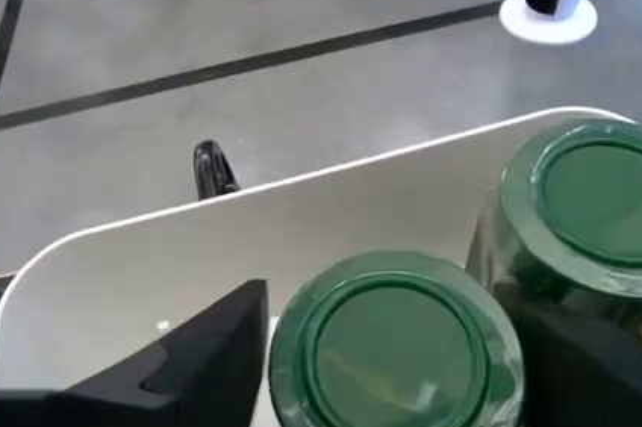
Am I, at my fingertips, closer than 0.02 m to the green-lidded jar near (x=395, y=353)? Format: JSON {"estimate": false}
